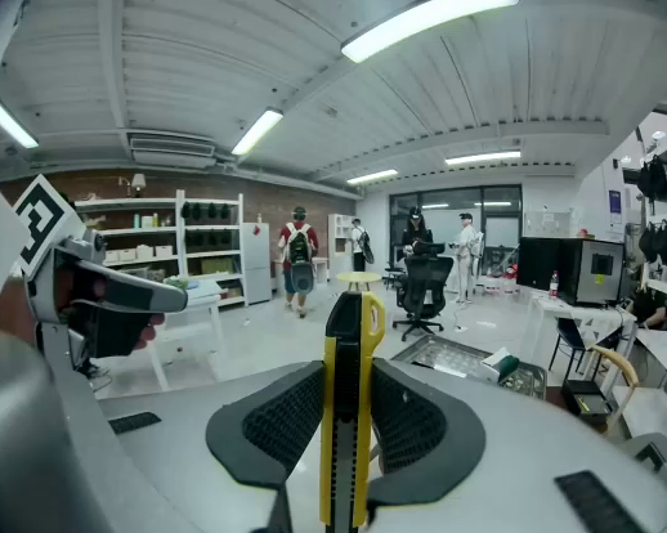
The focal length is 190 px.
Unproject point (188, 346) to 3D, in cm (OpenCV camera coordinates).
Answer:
(-160.3, 88.0, 179.6)

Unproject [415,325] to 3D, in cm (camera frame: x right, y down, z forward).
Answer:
(98.9, 71.7, 218.9)

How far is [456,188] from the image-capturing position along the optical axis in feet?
13.512

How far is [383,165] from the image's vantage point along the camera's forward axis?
4.037 meters

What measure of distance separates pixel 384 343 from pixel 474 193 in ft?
13.801

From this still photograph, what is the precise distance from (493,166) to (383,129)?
112.92 inches

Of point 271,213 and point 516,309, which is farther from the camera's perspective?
point 271,213

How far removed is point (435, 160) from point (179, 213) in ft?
15.702

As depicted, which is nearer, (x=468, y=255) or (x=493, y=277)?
(x=468, y=255)

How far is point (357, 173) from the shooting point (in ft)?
14.708

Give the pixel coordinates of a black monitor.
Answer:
(567,271)

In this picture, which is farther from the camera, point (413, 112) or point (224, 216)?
point (224, 216)

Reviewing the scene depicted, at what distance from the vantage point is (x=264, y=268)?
11.789ft

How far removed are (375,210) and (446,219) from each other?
2.046 metres

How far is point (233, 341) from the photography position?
6.985 feet

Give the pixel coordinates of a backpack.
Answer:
[298, 256]

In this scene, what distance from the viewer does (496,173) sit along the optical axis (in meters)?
3.253

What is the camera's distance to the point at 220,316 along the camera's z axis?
2873mm

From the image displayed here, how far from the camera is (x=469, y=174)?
3.701m
